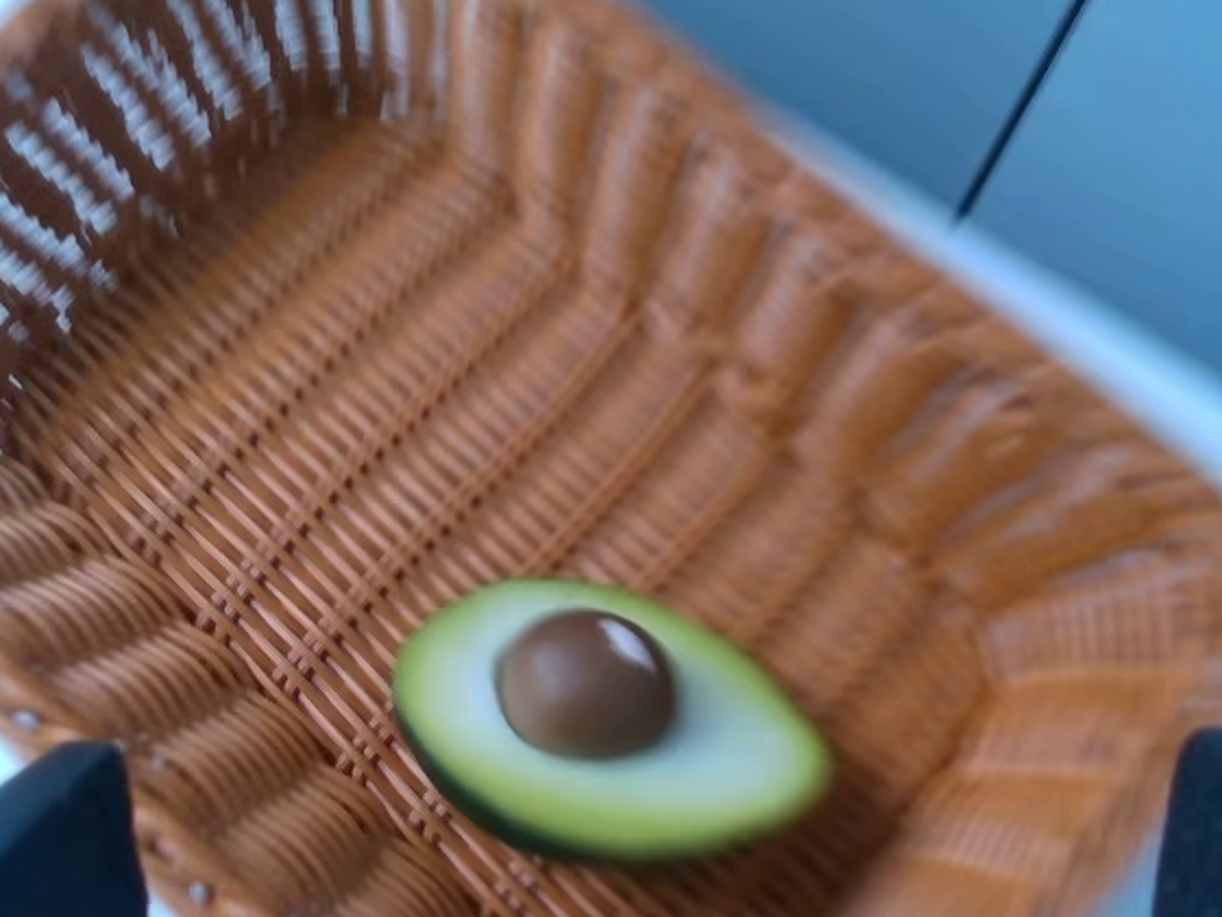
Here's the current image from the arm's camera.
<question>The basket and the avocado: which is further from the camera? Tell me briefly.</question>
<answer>Probably the basket.</answer>
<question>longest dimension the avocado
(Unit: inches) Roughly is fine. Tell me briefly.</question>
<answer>Somewhere around 4 inches.</answer>
